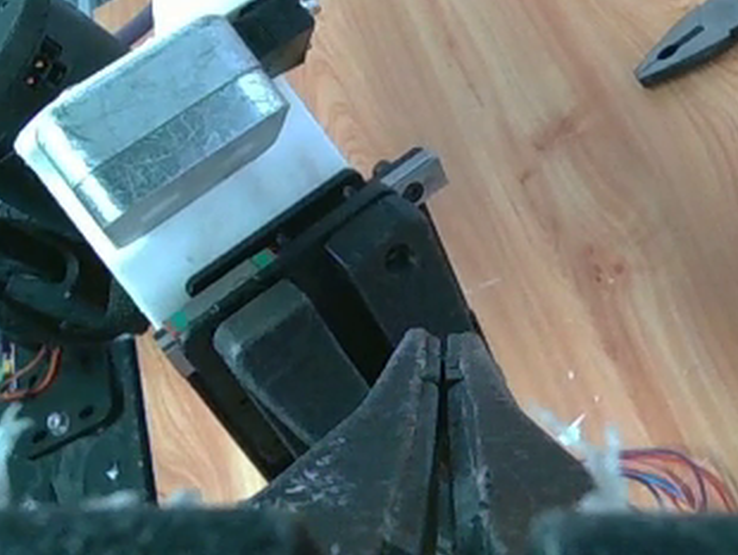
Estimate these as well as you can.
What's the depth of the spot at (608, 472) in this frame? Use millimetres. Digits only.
417
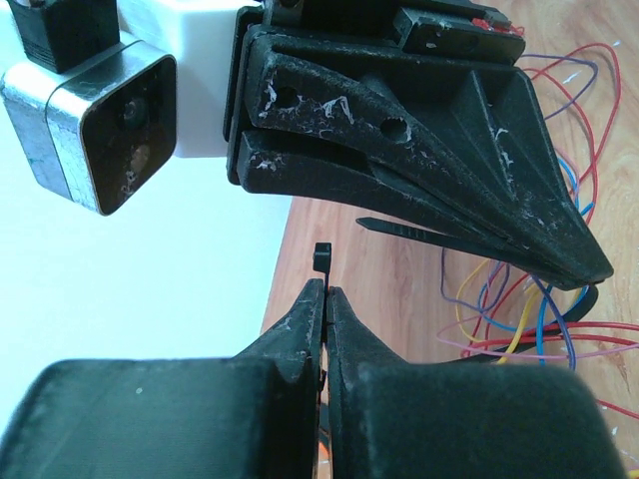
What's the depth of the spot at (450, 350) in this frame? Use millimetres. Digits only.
290
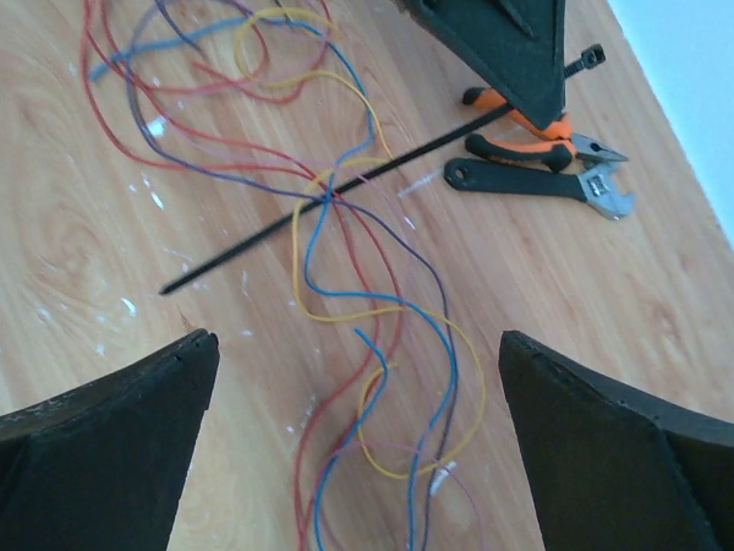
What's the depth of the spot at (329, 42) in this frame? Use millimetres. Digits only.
321
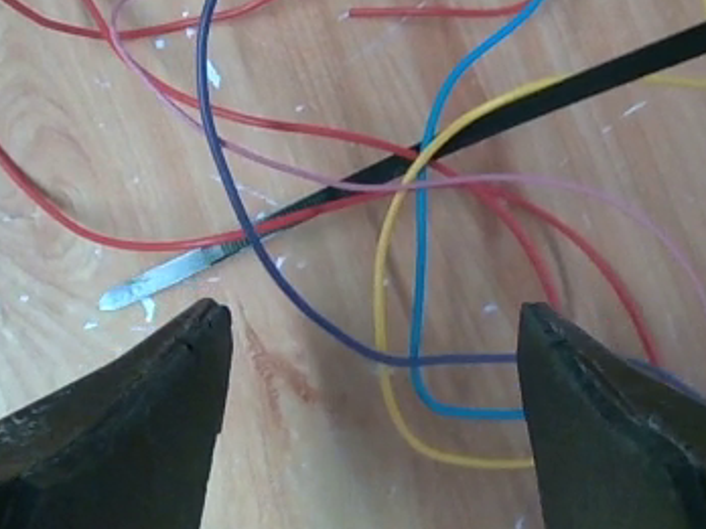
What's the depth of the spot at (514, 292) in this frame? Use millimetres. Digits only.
192
